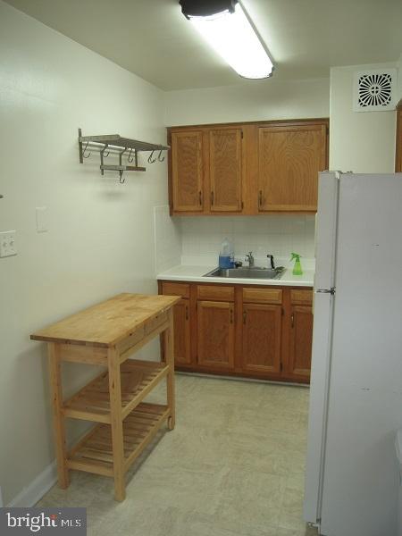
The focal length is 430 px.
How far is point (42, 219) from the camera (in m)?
2.201
